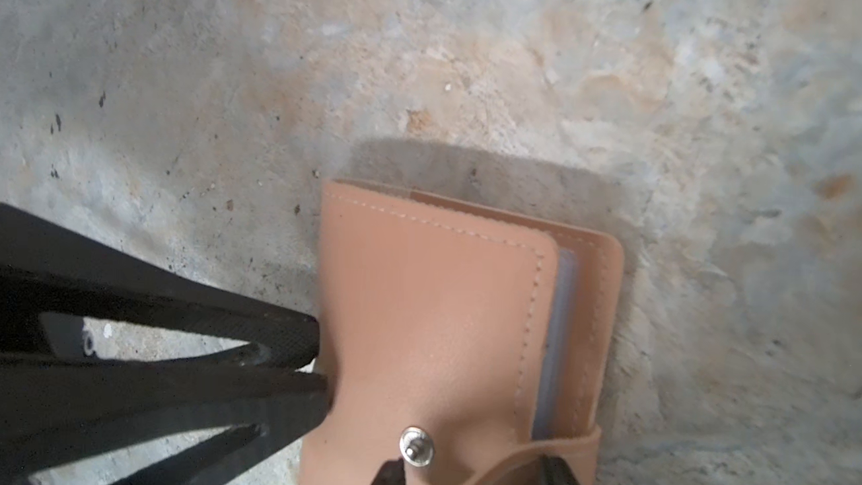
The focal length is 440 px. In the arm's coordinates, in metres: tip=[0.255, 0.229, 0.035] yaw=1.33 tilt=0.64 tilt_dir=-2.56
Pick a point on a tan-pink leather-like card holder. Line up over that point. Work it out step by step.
Tan-pink leather-like card holder: at (437, 271)
Spot straight below the gripper: (476, 479)
Gap right in the image ≈ -0.018 m
Gap up in the image ≈ 0.038 m
Image right, in the arm's axes = (cos(yaw), sin(yaw)) = (cos(1.33), sin(1.33)) = (0.238, 0.971)
Image up, in the arm's axes = (-sin(yaw), cos(yaw)) = (-0.971, 0.238)
Move = gap right × image right + gap up × image up = -0.018 × (0.238, 0.971) + 0.038 × (-0.971, 0.238) = (-0.041, -0.008) m
New position = tip + move = (0.255, 0.229) + (-0.041, -0.008) = (0.214, 0.221) m
Length of the move = √((-0.041)² + (-0.008)²) = 0.042 m
Lined up to begin with (within 0.02 m)? 0.042 ≥ 0.02, so no
